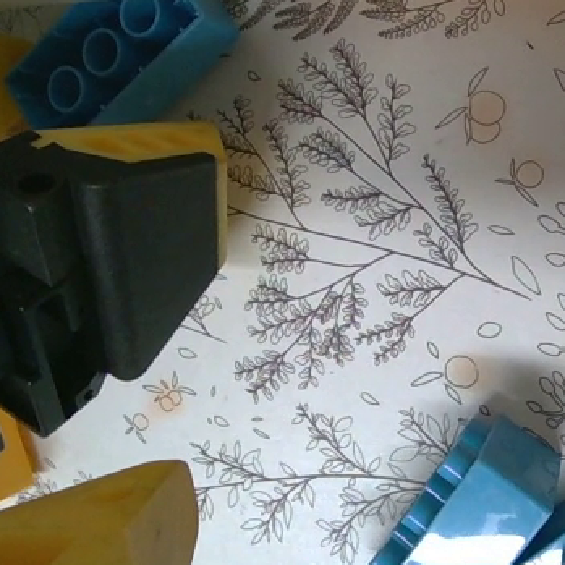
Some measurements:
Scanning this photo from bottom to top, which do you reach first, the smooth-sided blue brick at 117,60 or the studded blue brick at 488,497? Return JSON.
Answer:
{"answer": "the studded blue brick"}
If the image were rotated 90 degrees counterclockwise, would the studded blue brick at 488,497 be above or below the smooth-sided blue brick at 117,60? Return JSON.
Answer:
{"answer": "above"}
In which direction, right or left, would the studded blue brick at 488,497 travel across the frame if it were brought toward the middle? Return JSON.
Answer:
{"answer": "left"}
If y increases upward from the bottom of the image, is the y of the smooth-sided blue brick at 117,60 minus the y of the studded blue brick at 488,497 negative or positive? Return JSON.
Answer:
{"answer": "positive"}
